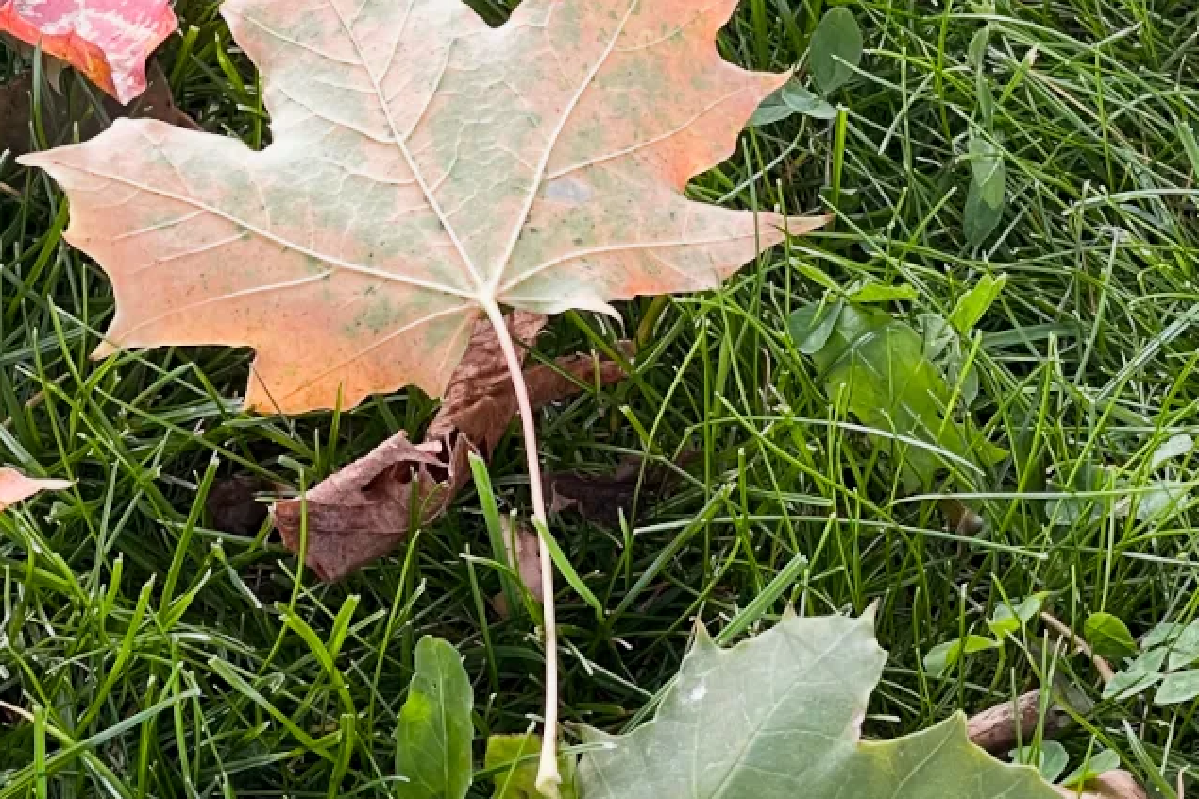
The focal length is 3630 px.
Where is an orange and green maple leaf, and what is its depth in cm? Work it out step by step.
Position in the image: (433, 155)
Opposite edges: (101, 257), (780, 82)
Size in the image = sqrt((780 - 101)^2 + (257 - 82)^2) = 701 px
True size: about 11.1 cm
Depth = focal length * true size / size in the image = 3630 * 11.1 / 701 = 57.5 cm
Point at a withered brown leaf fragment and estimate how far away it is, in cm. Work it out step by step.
Position in the image: (431, 459)
Opposite edges: (304, 554), (599, 356)
Size in the image = sqrt((599 - 304)^2 + (554 - 356)^2) = 355 px
True size: about 5.7 cm
Depth = focal length * true size / size in the image = 3630 * 5.7 / 355 = 58.3 cm
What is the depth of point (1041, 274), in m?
0.62
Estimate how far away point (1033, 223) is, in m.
0.62
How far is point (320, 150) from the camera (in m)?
0.57
